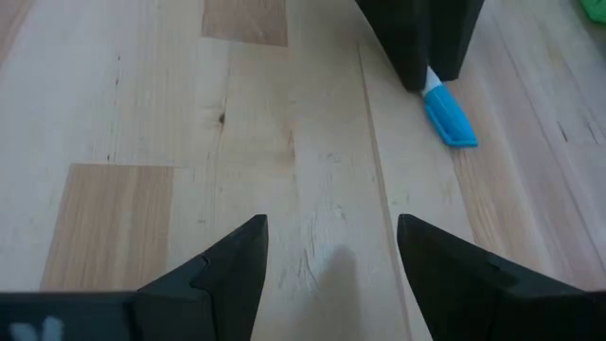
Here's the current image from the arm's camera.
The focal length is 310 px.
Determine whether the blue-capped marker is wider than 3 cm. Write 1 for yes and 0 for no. 0
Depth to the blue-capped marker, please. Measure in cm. Relative to the camera, the blue-capped marker sits at a depth of 16.7 cm.
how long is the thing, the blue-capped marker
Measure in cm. The longest visible dimension of the blue-capped marker is 4.3 cm.
